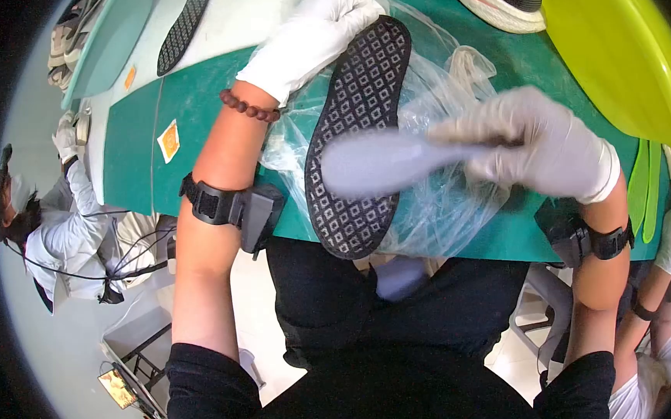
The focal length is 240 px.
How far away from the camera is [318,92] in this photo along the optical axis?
220mm

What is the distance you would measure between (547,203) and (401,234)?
17.0cm

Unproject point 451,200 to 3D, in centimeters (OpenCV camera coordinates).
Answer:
(10.9, -0.9, 20.4)

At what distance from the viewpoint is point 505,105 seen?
4.41 inches

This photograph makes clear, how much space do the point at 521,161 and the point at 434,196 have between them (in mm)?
94

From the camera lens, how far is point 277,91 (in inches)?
6.87

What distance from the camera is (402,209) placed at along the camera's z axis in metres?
0.216

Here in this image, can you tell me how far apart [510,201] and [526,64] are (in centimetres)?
15.9

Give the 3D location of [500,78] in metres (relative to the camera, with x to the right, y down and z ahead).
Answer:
(0.164, -0.135, 0.169)

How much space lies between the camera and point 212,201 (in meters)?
0.198

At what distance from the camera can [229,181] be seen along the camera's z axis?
20.4 cm

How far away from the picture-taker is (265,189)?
0.699 ft

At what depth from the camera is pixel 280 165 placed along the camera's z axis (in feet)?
0.778

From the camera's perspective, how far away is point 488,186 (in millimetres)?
193

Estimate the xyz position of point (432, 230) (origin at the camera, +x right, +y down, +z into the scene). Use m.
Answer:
(0.092, 0.020, 0.213)

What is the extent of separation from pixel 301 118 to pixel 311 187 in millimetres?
71
